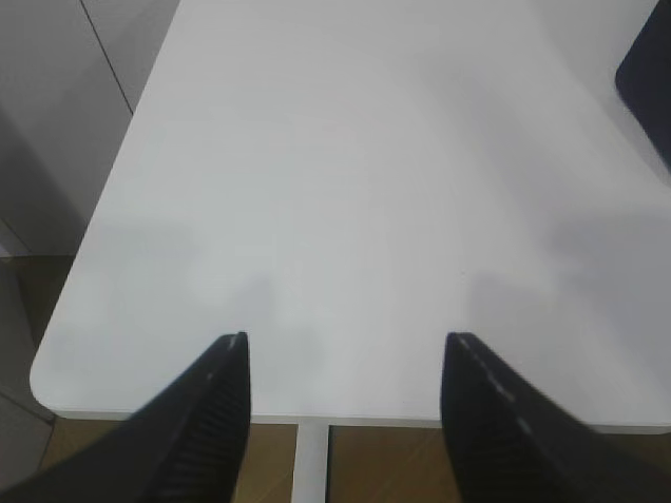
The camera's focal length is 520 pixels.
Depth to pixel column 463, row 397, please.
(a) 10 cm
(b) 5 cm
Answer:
a
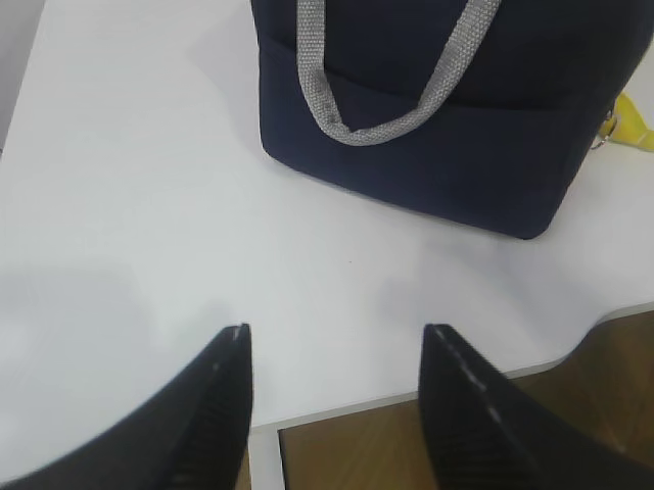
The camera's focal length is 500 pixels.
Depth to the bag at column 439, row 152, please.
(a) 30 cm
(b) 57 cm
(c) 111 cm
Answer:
a
